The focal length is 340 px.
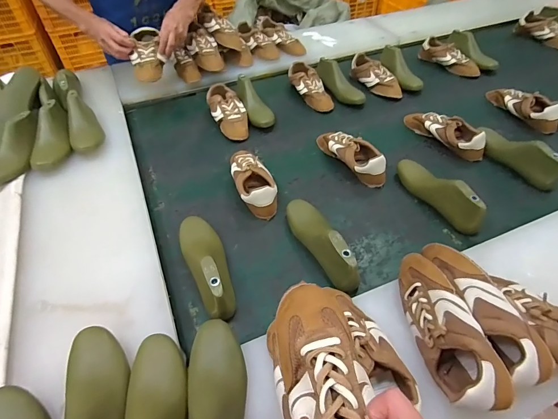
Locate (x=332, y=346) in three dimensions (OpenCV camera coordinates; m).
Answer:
(0.046, 0.119, 0.299)

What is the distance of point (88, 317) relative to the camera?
0.562 metres

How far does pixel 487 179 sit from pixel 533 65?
952mm

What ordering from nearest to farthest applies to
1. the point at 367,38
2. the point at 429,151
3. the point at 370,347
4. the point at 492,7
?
the point at 370,347 → the point at 429,151 → the point at 367,38 → the point at 492,7

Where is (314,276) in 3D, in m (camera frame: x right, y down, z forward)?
(0.066, 0.125, 0.640)

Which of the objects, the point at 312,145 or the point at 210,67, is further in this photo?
the point at 210,67

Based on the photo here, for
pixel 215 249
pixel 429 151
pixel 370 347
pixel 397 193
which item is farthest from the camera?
pixel 429 151

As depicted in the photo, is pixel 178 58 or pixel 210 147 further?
pixel 178 58

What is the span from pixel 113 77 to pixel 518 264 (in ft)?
4.006

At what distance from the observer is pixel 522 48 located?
4.628 feet

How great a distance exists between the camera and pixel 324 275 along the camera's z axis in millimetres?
639

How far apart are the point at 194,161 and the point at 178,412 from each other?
610 millimetres

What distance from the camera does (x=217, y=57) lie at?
1.086 metres

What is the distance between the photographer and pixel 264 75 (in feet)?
3.810

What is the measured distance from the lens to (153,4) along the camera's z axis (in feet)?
3.468

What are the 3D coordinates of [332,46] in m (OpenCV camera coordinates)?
(0.195, -0.593, 1.251)

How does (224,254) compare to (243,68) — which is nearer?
(224,254)

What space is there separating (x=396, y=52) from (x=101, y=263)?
3.503 feet

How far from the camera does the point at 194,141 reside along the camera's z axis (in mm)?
971

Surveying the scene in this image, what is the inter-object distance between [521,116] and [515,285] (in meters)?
0.649

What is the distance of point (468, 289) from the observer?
49.8 cm

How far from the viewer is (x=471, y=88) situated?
1.117 m

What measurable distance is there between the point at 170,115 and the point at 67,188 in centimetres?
41.5
